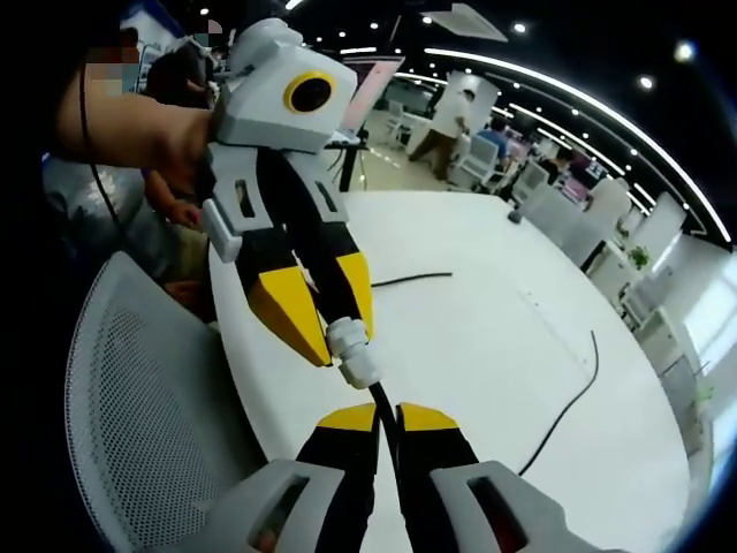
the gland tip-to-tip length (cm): 3
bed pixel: bed not visible
